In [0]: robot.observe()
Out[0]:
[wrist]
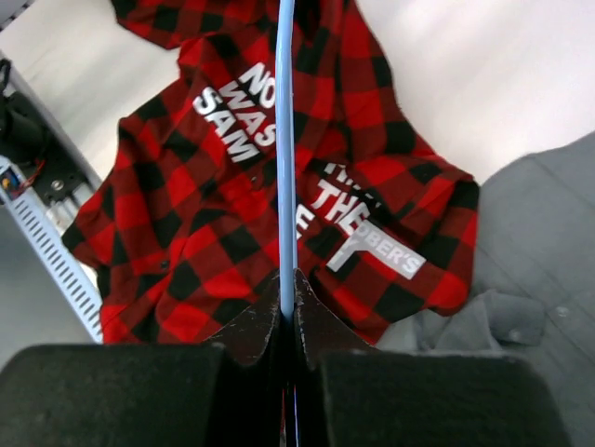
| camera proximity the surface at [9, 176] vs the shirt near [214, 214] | the shirt near [214, 214] |
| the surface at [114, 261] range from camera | 0.438 m |
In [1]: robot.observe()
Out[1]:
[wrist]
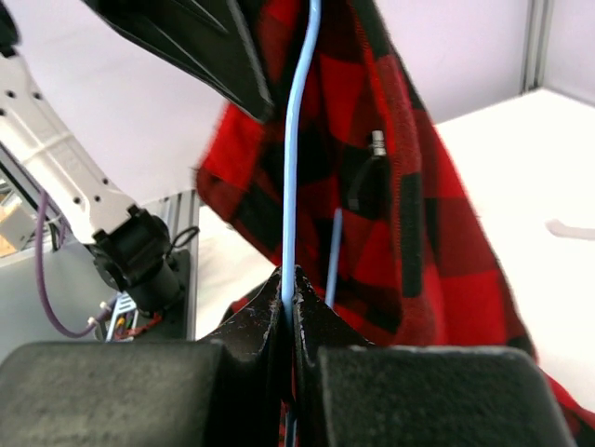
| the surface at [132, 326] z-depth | 0.491 m |
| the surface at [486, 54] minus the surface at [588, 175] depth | 0.228 m |
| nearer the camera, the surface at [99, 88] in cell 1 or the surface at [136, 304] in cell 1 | the surface at [136, 304] in cell 1 |
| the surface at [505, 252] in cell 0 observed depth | 0.398 m |
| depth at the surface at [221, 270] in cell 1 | 0.545 m |
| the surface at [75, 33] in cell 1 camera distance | 0.571 m |
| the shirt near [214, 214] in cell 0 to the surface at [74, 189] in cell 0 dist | 0.231 m |
